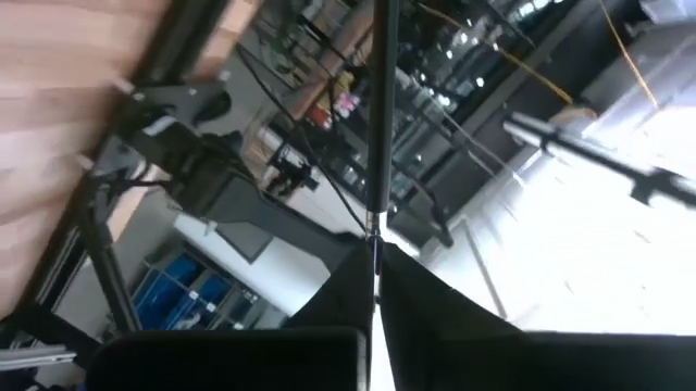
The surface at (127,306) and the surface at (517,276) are 3.37 m apart.
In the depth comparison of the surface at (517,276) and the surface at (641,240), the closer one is the surface at (641,240).
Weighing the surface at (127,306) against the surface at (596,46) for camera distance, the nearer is the surface at (127,306).
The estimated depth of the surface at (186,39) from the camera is 0.38 m.
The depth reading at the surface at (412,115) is 4.32 m.
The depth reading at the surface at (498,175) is 4.46 m.
